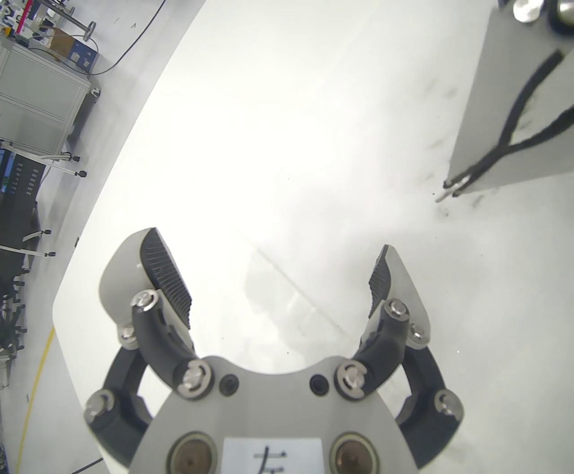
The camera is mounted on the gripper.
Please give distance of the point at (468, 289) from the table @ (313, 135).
144 millimeters
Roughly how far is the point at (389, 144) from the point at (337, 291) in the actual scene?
106 millimeters
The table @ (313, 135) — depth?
165 millimeters
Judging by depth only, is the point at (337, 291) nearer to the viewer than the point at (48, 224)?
Yes
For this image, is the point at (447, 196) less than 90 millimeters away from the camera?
No
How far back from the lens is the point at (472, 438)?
109 millimeters
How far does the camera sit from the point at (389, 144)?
140 millimeters
